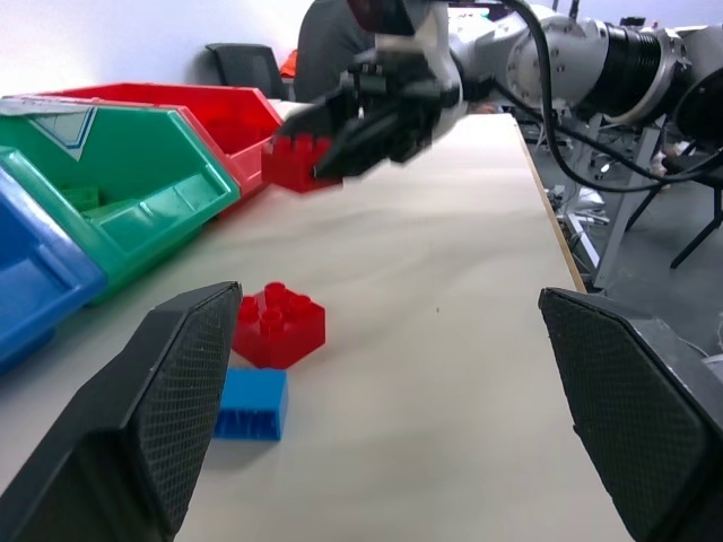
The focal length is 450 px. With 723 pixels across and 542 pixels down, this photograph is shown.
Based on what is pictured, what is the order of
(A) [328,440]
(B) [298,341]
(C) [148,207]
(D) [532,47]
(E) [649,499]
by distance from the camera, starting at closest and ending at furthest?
(E) [649,499], (A) [328,440], (B) [298,341], (C) [148,207], (D) [532,47]

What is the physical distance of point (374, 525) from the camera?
127mm

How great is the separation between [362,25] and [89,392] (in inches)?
10.14

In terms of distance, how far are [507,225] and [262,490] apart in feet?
0.85

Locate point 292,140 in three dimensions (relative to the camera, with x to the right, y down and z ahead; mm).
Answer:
(-41, -80, 269)

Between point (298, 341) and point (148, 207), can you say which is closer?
point (298, 341)

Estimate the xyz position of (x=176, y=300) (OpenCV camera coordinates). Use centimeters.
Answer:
(-3.4, 0.5, 8.3)

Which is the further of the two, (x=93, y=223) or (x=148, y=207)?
(x=148, y=207)

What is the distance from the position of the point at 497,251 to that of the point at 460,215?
2.44 inches

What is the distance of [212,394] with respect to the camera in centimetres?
8.4

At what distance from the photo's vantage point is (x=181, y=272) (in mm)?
260

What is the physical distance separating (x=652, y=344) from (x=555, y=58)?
274 millimetres

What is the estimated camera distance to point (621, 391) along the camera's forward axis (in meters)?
0.07

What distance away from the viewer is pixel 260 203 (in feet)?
1.19

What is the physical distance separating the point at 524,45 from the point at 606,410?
0.28 m

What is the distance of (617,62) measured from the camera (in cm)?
28.5

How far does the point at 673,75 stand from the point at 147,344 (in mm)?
352

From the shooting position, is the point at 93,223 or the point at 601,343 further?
the point at 93,223

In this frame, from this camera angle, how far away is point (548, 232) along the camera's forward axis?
31.8 centimetres

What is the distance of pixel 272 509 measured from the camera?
0.431ft

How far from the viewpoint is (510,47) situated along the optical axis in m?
0.29

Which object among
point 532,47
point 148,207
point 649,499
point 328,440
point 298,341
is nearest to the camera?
point 649,499

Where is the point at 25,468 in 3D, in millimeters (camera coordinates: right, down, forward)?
(-41, 24, 54)
